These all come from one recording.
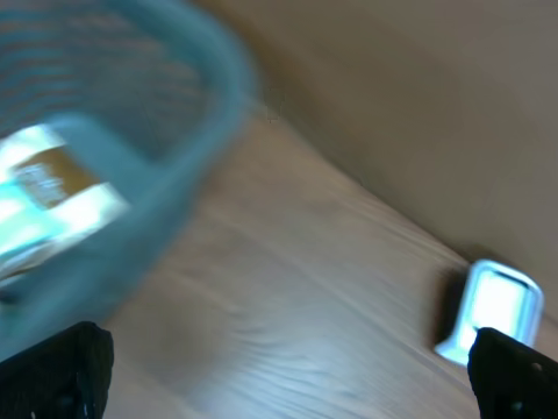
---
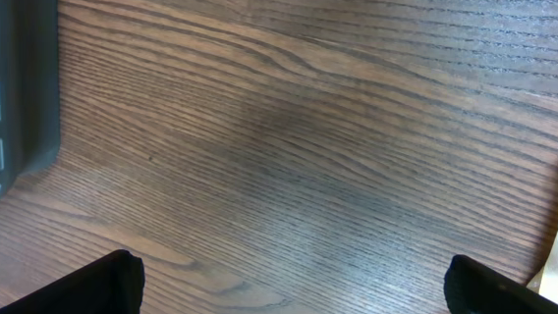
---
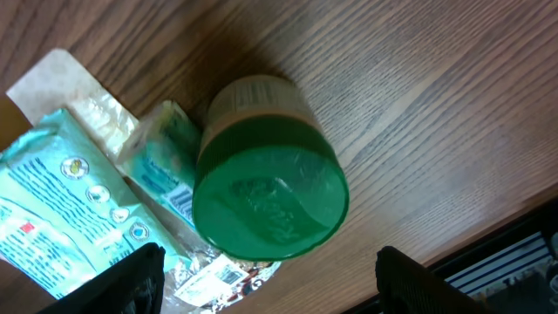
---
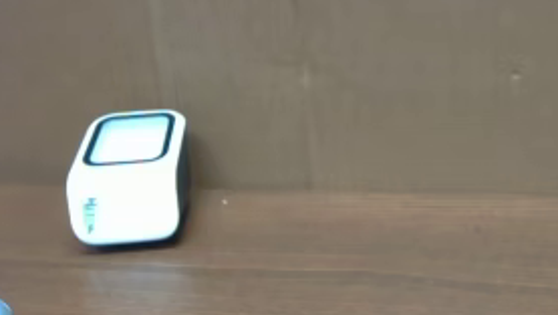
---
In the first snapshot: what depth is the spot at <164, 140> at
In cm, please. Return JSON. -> {"result_cm": 42.2}
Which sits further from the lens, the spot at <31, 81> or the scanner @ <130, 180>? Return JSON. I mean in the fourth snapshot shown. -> {"result": "spot at <31, 81>"}
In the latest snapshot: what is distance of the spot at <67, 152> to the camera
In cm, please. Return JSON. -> {"result_cm": 73.3}
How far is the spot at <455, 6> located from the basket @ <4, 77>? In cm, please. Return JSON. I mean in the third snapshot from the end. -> {"result_cm": 23.9}
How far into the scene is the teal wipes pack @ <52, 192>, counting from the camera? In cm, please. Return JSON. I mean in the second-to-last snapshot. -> {"result_cm": 15.4}
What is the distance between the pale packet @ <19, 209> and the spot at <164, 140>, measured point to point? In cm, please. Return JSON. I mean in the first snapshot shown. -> {"result_cm": 16.7}
